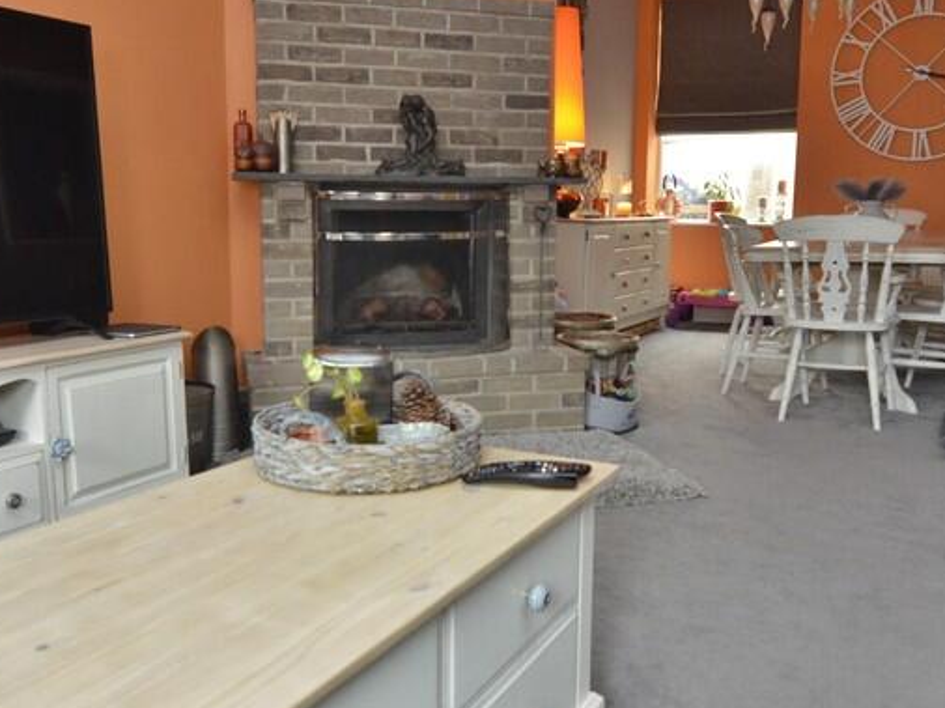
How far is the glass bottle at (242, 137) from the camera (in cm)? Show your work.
Endpoints: (243, 109), (243, 171)
Actual size ≈ 22.8 cm
Size in the image = 171 - 109 = 62 px
Focal length ≈ 850 px
Depth = focal length * actual size / size in the image = 850 * 22.8 / 62 = 312.6 cm
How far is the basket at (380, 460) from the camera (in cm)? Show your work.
Endpoints: (252, 449), (481, 447)
Actual size ≈ 38.3 cm
Size in the image = sqrt((481 - 252)^2 + (449 - 447)^2) = 229 px
Depth = focal length * actual size / size in the image = 850 * 38.3 / 229 = 142.2 cm
